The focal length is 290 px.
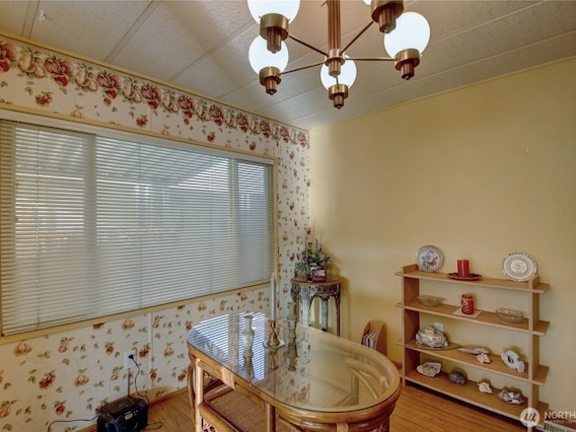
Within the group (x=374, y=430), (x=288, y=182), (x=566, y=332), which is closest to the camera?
(x=374, y=430)

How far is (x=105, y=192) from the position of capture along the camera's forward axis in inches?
84.4

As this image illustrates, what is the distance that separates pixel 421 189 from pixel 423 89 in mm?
870

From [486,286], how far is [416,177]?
1.09 m

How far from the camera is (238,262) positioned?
9.70 ft

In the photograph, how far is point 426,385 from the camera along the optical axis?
2414 millimetres

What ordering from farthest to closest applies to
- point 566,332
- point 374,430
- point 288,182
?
point 288,182 → point 566,332 → point 374,430

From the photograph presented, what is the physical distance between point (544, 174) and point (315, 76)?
6.05ft

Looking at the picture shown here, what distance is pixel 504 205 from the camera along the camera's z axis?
2295 millimetres

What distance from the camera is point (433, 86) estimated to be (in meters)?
2.47

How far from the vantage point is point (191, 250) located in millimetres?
2605

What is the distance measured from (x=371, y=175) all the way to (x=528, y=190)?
1.32 metres

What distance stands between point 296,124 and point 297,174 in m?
0.60

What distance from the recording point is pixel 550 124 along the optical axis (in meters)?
2.11

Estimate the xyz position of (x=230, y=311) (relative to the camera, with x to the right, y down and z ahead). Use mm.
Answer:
(-549, 918, 2807)

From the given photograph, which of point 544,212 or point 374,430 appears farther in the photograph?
point 544,212

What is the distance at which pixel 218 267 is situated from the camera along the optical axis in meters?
2.79

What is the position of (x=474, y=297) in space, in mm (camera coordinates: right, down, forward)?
(1542, 676, 2418)

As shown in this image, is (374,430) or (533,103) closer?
(374,430)

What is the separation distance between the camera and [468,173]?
8.11 feet

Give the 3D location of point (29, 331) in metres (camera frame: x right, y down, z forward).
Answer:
(-1.62, 0.72, 1.84)

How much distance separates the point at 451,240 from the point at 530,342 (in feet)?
2.92

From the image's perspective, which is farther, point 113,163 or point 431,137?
point 431,137
